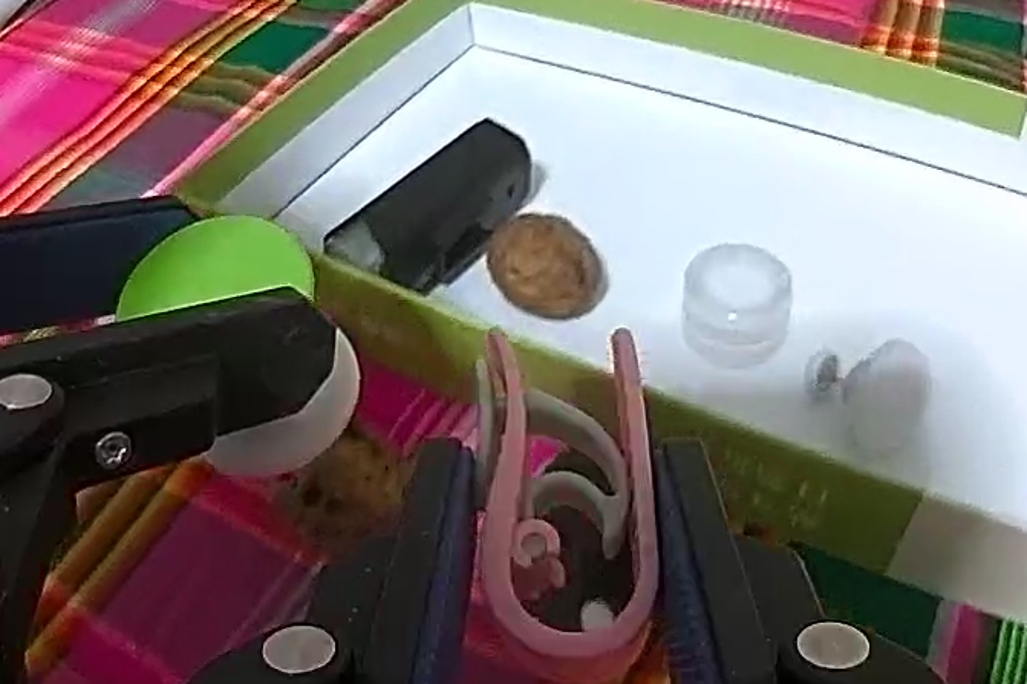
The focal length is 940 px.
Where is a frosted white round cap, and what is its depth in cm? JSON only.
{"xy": [740, 291], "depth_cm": 22.6}
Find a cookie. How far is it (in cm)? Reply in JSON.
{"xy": [544, 263], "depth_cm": 23.4}
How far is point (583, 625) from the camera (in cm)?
10.6
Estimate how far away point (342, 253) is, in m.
0.232
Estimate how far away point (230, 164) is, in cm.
26.2
